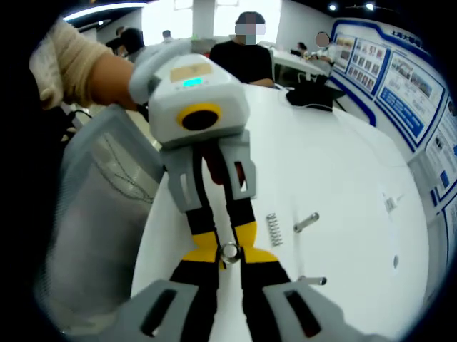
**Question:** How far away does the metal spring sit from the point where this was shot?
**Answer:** The distance between the camera and the metal spring comes out to 0.213 m.

